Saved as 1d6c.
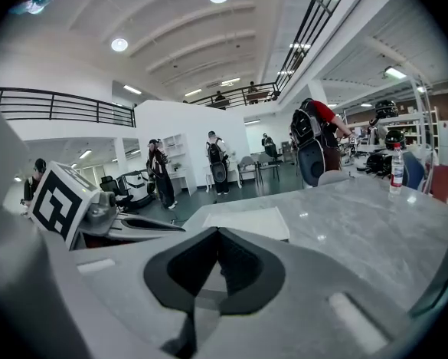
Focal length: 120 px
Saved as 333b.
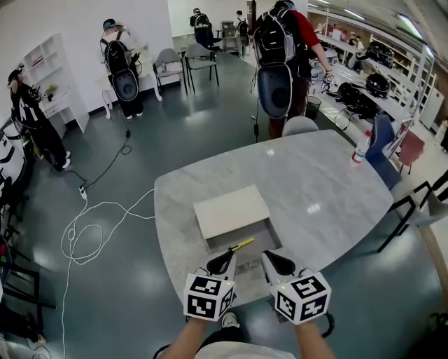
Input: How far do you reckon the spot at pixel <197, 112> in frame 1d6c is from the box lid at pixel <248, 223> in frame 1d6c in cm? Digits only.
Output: 367
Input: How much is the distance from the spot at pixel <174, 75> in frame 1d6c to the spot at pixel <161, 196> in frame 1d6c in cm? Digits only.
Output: 666
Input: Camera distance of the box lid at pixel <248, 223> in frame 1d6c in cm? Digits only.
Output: 33
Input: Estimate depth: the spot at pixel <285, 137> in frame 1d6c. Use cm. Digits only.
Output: 495
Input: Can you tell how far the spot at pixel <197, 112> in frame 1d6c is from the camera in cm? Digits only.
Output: 316
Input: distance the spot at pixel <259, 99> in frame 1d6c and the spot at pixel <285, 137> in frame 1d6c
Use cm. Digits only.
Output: 213
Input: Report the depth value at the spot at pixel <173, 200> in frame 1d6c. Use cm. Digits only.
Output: 261
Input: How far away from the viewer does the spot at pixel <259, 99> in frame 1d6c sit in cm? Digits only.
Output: 439
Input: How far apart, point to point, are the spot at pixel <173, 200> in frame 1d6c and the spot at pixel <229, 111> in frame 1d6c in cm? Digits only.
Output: 291
